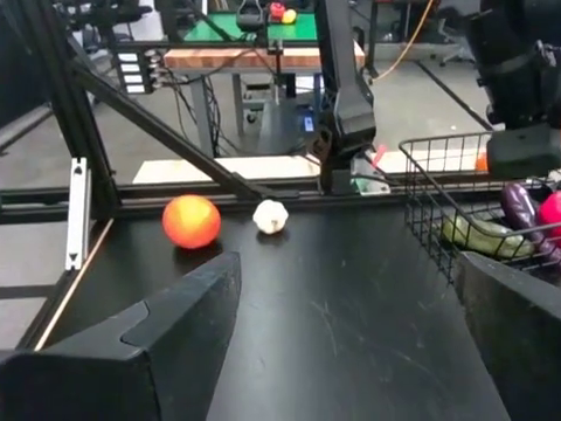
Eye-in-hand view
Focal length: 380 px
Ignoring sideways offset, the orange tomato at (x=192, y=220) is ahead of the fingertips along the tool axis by 14.3 inches.
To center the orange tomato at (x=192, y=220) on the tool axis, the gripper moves 7.1 inches to the left and 5.2 inches down.
